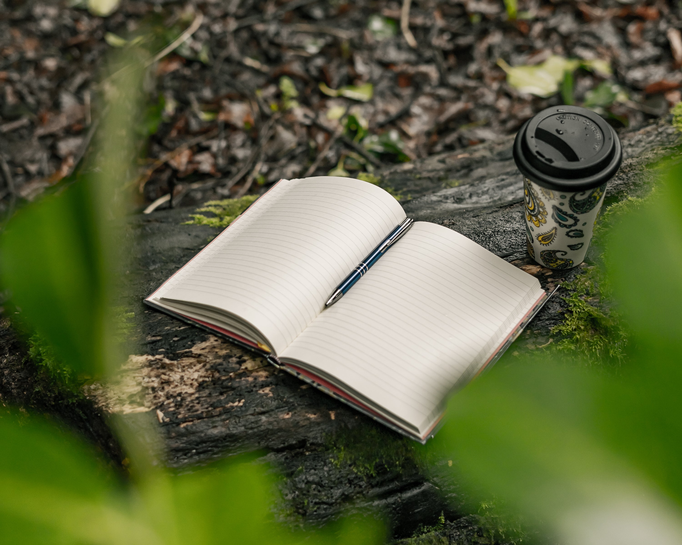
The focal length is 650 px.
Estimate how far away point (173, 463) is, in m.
0.528
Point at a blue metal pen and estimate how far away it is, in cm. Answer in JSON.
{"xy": [369, 261], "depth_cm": 59.4}
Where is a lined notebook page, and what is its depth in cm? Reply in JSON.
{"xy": [418, 321], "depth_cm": 54.5}
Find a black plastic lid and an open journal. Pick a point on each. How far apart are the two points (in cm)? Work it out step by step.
Black plastic lid: pixel (568, 148), depth ≈ 51.2 cm
Open journal: pixel (374, 318), depth ≈ 54.7 cm
Difference across the image ≈ 20.4 cm
Depth difference = 54.7 - 51.2 = 3.5 cm
Distance = sqrt(difference across the image^2 + depth difference^2) = sqrt(20.4^2 + 3.5^2) = 20.7 cm
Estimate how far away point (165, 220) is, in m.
0.770
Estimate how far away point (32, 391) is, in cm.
56.8
